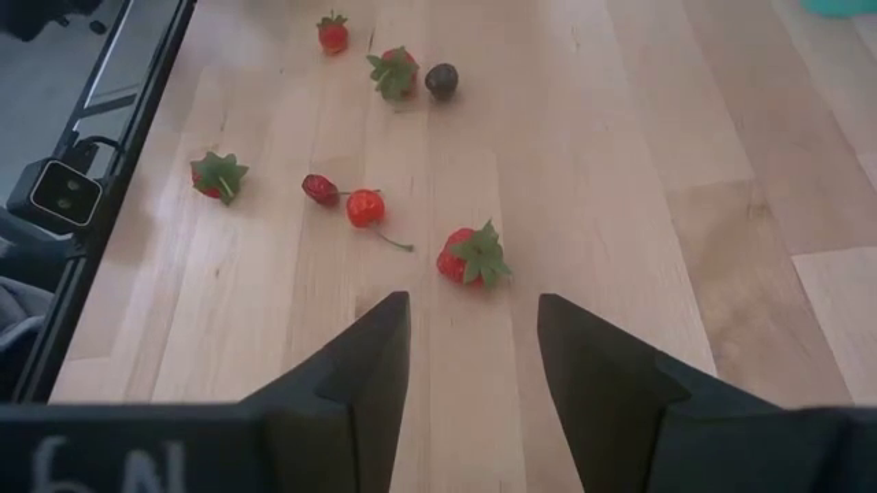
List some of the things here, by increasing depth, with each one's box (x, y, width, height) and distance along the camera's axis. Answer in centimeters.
- red strawberry: [436, 220, 75, 68]; 23.7 cm
- red strawberry: [301, 174, 39, 33]; 30.0 cm
- dark purple berry: [425, 63, 34, 38]; 31.6 cm
- red strawberry: [367, 47, 52, 53]; 32.7 cm
- red strawberry: [317, 11, 31, 44]; 38.2 cm

